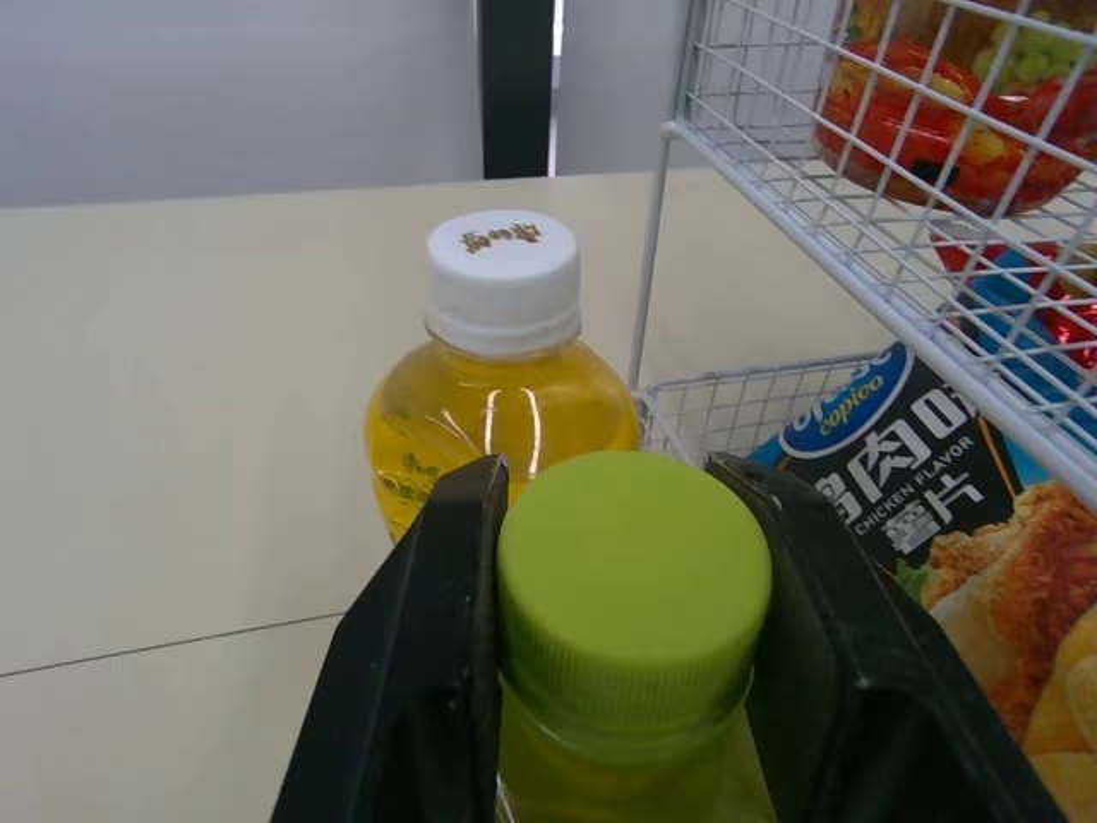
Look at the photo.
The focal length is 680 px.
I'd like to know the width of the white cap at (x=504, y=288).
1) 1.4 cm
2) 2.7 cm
2
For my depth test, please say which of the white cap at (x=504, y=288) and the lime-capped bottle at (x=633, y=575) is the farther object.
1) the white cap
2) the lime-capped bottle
1
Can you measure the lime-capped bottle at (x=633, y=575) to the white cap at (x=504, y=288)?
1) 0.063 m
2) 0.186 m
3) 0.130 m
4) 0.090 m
1
